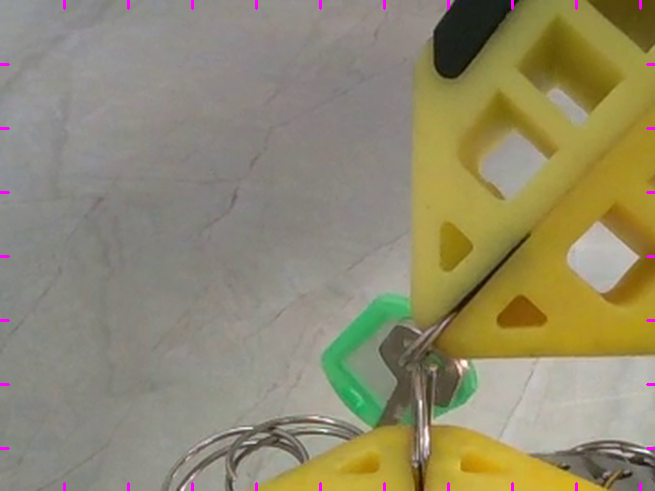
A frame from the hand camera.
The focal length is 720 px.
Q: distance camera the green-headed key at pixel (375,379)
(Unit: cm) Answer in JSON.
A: {"answer_cm": 12.1}
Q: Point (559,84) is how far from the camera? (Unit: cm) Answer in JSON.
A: {"answer_cm": 8.7}
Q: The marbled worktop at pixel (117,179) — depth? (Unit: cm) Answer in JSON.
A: {"answer_cm": 31.4}
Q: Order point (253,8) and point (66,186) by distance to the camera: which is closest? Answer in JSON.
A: {"answer": "point (66,186)"}
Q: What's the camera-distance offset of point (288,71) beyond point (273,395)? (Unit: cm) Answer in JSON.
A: {"answer_cm": 10.4}
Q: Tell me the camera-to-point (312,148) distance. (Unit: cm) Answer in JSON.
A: {"answer_cm": 33.2}
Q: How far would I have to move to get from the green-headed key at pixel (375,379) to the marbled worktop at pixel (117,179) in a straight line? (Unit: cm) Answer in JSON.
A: {"answer_cm": 22.2}
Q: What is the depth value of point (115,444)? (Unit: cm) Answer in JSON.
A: {"answer_cm": 24.7}
